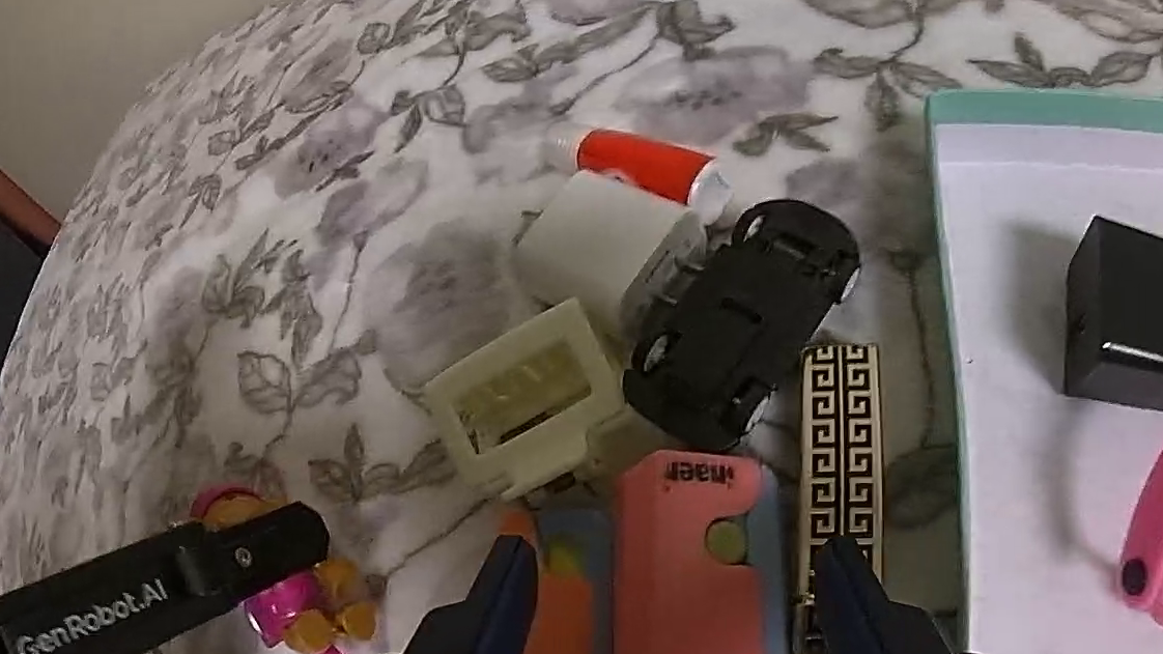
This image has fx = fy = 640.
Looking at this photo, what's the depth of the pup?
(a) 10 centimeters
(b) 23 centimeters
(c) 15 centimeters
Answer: (c)
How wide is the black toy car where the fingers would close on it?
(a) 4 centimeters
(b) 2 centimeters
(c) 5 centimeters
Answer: (a)
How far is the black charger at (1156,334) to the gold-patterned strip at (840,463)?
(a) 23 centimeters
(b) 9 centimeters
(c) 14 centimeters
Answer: (b)
